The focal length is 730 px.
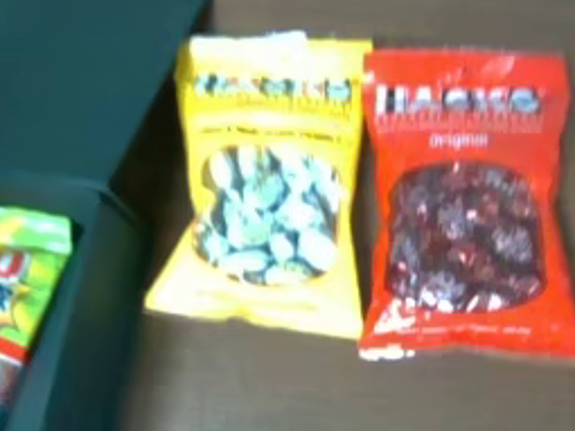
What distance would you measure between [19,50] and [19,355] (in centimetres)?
17.3

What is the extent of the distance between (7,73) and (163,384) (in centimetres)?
19.2

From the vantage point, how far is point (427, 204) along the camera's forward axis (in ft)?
1.242

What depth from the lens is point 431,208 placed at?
37.8 cm

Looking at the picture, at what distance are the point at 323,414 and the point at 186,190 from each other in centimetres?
14.8

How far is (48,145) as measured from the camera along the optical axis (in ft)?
1.197

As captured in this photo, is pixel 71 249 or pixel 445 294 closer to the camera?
pixel 445 294

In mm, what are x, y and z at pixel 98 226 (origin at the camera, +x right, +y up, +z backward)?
(-91, -5, -351)

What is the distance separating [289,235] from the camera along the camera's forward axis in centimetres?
38.4

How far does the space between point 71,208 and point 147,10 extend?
14.3 cm

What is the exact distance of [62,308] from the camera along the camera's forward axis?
1.347 ft

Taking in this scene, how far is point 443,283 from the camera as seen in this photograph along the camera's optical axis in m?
0.362

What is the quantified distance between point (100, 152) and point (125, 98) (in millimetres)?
42

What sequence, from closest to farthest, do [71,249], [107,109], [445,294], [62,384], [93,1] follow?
1. [62,384]
2. [445,294]
3. [107,109]
4. [71,249]
5. [93,1]

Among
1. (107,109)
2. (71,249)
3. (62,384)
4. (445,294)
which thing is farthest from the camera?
(71,249)

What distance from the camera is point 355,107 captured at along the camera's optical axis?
0.410 m

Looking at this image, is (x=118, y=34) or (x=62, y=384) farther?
(x=118, y=34)

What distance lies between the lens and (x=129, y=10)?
44.8cm

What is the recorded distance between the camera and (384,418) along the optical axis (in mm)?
376

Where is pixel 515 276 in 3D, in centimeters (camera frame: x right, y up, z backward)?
(11.2, -3.0, -35.9)

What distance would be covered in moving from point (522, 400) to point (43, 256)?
26.9 centimetres

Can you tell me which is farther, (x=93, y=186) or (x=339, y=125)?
(x=339, y=125)

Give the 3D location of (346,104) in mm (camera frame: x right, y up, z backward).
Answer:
(33, 61, -407)
